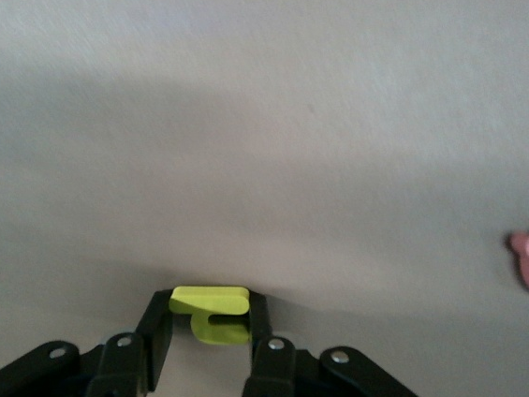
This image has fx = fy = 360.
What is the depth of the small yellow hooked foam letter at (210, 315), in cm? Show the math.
Real span ≈ 2.4 cm
Endpoints: (210, 286), (210, 344)
Span in pixels = 344 - 286 = 58 px
Depth = focal length × real span / span in pixels = 360 × 2.4 / 58 = 14.9 cm
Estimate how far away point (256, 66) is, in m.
0.136
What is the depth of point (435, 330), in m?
0.155
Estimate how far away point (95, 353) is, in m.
0.122
